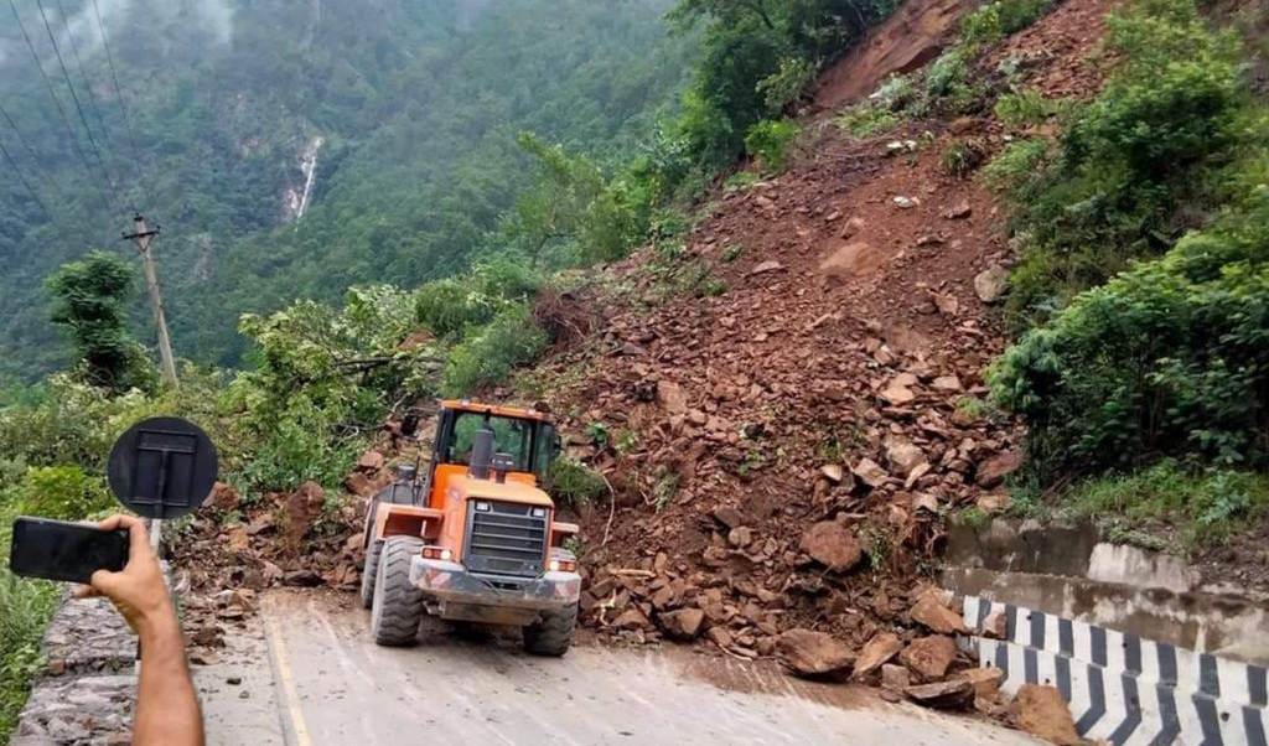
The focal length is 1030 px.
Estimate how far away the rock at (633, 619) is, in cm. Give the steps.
Opposite edges: (611, 624), (648, 619)
True size: about 36.6 cm
Size in pixels = sqrt((648 - 611)^2 + (624 - 619)^2) = 37 px
Distance from the camera = focal length * true size / size in pixels = 1030 * 36.6 / 37 = 1018.9 cm
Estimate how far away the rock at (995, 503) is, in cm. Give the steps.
Opposite edges: (976, 503), (1011, 500)
True size: about 32.9 cm
Size in pixels = sqrt((1011 - 976)^2 + (503 - 500)^2) = 35 px
Distance from the camera = focal length * true size / size in pixels = 1030 * 32.9 / 35 = 968.2 cm
